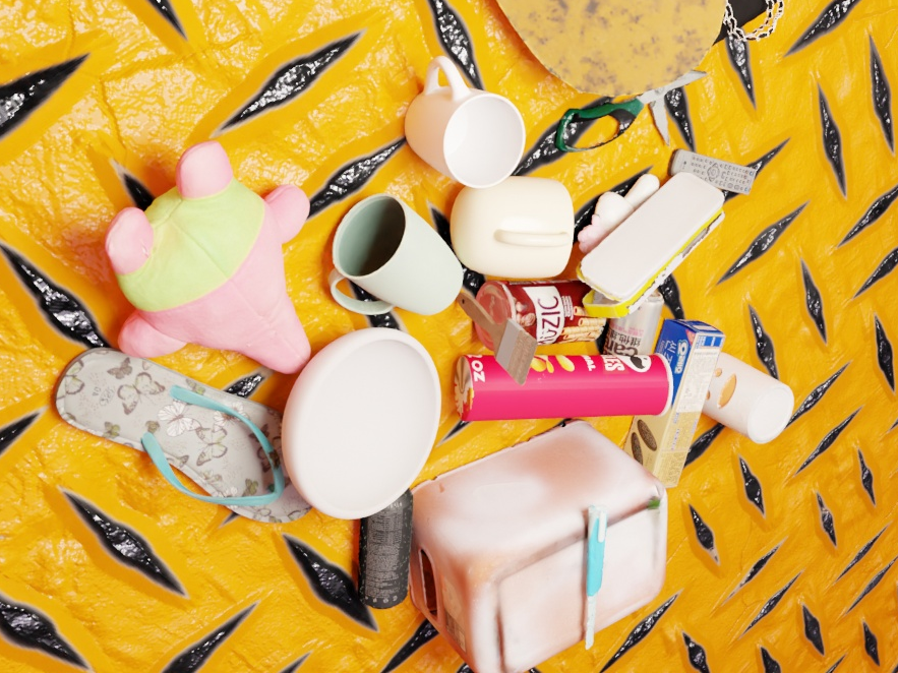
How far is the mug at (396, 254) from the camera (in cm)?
84.5
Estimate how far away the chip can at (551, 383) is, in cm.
97.6
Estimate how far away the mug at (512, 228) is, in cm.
87.3
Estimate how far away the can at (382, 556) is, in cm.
95.6
